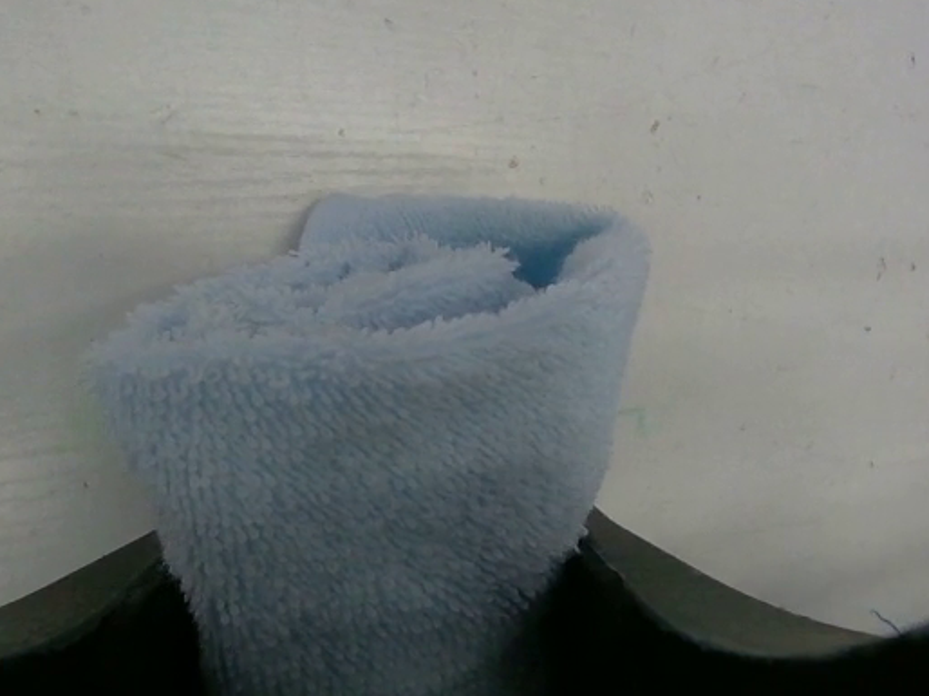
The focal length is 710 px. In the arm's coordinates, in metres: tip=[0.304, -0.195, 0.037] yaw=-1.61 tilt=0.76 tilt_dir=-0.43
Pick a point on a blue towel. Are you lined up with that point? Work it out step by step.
Blue towel: at (364, 420)
Going straight down, the gripper lands at: (395, 478)
Gap right in the picture ≈ -0.020 m
Gap up in the picture ≈ 0.025 m
Picture right, in the arm's axes = (cos(yaw), sin(yaw)) = (cos(-1.61), sin(-1.61)) = (-0.039, -0.999)
Picture up, in the arm's axes = (-sin(yaw), cos(yaw)) = (0.999, -0.039)
Move = gap right × picture right + gap up × picture up = -0.020 × (-0.039, -0.999) + 0.025 × (0.999, -0.039) = (0.026, 0.019) m
New position = tip + move = (0.304, -0.195) + (0.026, 0.019) = (0.330, -0.176) m
Distance to move = √(0.026² + 0.019²) = 0.032 m
Lined up (within 0.02 m)? 0.032 ≥ 0.02, so no
